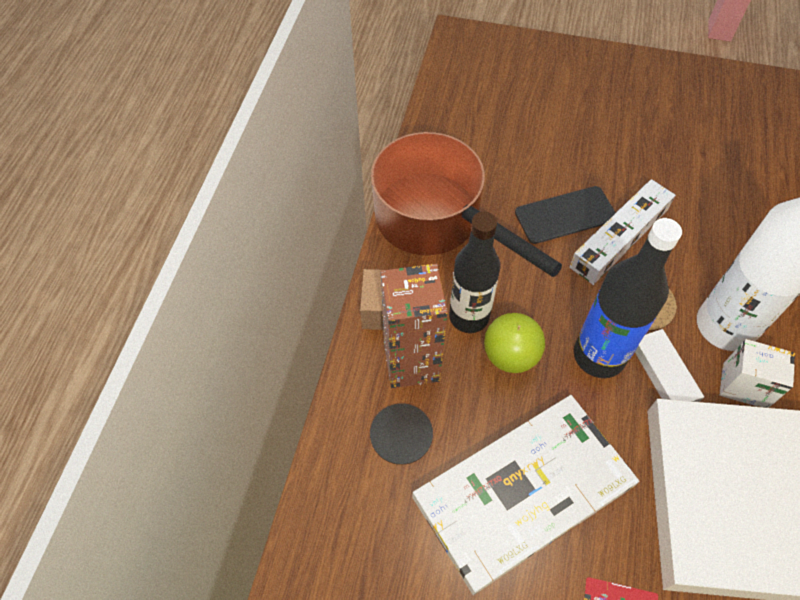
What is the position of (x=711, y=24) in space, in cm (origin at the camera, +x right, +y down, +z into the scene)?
(114.4, -101.2, 261.8)

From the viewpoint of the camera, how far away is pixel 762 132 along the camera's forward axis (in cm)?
123.5

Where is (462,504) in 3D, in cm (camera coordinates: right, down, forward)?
(7.8, 25.4, 88.6)

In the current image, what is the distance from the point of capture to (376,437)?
0.955 m

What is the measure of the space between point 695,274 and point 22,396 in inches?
67.58

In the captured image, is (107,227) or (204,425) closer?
(204,425)

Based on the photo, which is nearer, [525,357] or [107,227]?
[525,357]

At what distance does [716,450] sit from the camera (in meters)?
0.902

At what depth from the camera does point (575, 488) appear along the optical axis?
0.895 m

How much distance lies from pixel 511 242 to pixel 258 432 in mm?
701

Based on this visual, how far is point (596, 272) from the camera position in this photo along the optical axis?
1.053 m

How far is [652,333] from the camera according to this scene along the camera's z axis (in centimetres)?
101.2

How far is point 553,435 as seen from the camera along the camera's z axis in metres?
0.930

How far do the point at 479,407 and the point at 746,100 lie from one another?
77.5 cm

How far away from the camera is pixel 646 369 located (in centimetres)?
100.3

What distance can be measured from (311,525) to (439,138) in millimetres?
604

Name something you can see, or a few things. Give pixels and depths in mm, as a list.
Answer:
- bottle [475, 277]: 914 mm

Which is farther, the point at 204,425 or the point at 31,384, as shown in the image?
the point at 31,384
